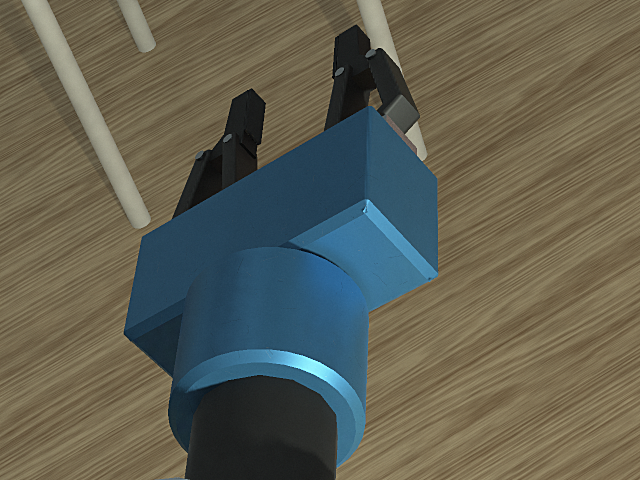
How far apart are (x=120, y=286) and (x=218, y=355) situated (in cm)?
167.1

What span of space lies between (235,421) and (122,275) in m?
1.697

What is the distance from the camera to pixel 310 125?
7.614 feet

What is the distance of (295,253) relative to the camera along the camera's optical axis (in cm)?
57.7

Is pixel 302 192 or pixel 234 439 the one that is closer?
pixel 234 439

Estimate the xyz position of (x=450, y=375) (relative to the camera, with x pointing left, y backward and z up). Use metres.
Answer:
(-0.149, -1.948, -0.155)

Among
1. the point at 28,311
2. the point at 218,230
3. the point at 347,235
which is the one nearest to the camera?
the point at 347,235

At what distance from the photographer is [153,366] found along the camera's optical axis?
2.084 m

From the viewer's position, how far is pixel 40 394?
82.76 inches

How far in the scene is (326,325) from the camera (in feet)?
1.831

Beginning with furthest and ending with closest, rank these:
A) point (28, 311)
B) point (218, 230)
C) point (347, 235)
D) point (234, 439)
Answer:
1. point (28, 311)
2. point (218, 230)
3. point (347, 235)
4. point (234, 439)

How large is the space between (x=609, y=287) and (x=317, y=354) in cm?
146.9

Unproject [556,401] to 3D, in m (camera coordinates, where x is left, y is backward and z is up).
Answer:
(-0.262, -1.882, -0.179)

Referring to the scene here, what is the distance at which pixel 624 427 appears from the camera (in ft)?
6.013

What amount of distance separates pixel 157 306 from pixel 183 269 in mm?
17

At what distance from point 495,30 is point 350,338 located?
6.020 feet

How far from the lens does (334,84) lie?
0.667 metres

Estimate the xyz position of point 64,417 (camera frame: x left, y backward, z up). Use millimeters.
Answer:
(310, -2064, -215)

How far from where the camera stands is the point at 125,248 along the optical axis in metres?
2.247

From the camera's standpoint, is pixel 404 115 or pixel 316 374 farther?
pixel 404 115

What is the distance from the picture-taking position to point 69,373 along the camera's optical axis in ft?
6.935

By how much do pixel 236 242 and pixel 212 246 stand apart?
1.3 centimetres
